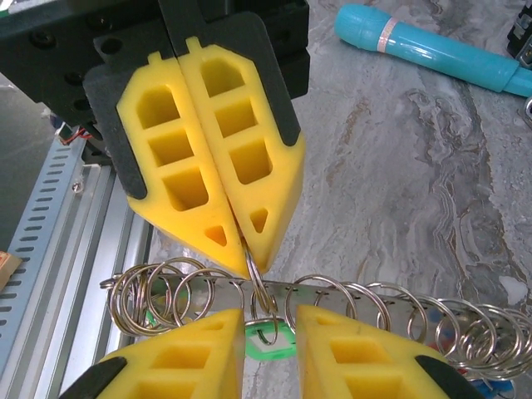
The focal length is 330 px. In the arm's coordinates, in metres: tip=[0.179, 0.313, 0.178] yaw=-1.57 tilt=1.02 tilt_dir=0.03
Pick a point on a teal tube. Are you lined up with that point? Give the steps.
Teal tube: at (364, 27)
Going straight down, the gripper lands at: (284, 373)
Error right in the image: about 0.109 m
Error up in the image: about 0.348 m
Image right, in the arm's axes = (cos(yaw), sin(yaw)) = (cos(-1.57), sin(-1.57)) = (0.001, -1.000)
Image up, in the arm's axes = (-sin(yaw), cos(yaw)) = (1.000, 0.001)
Move = error right * image right + error up * image up = 0.109 * (0.001, -1.000) + 0.348 * (1.000, 0.001) = (0.348, -0.109) m
New position = tip + move = (0.179, 0.313) + (0.348, -0.109) = (0.527, 0.204) m
Length of the move = sqrt(0.348^2 + (-0.109)^2) = 0.365 m
Lined up (within 0.02 m)? 0.365 >= 0.02, so no
